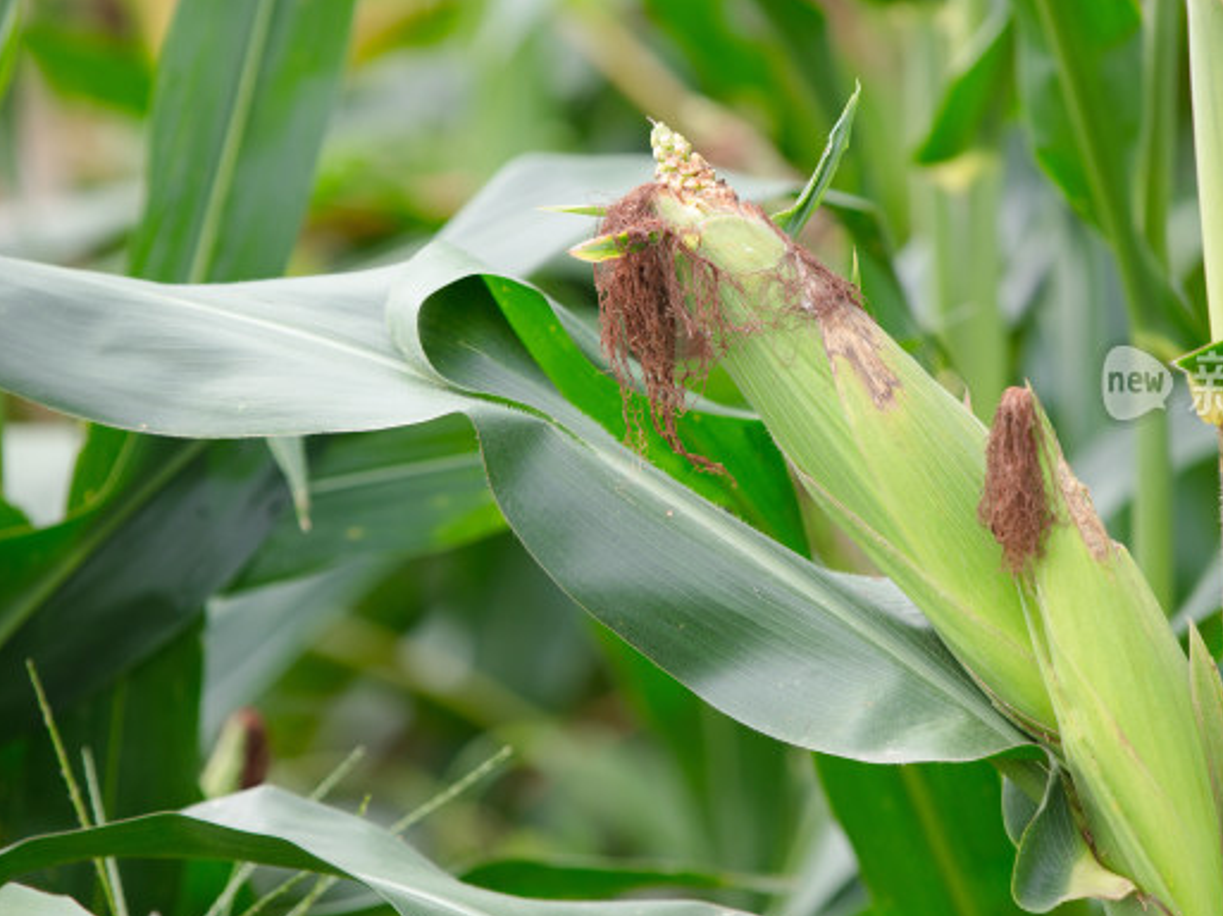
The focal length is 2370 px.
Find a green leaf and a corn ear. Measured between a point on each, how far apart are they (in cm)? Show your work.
Green leaf: at (721, 588), depth ≈ 67.5 cm
Corn ear: at (1128, 728), depth ≈ 62.5 cm
Difference in the image plane ≈ 11.2 cm
Depth difference = 67.5 - 62.5 = 5.0 cm
Distance = sqrt(difference in the image plane^2 + depth difference^2) = sqrt(11.2^2 + 5.0^2) = 12.3 cm
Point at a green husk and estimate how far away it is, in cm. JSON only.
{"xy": [854, 425], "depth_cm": 62.9}
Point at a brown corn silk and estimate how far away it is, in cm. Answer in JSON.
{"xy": [687, 294], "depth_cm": 63.9}
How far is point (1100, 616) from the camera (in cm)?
62.1
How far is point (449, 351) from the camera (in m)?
0.689
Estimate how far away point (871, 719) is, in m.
0.652
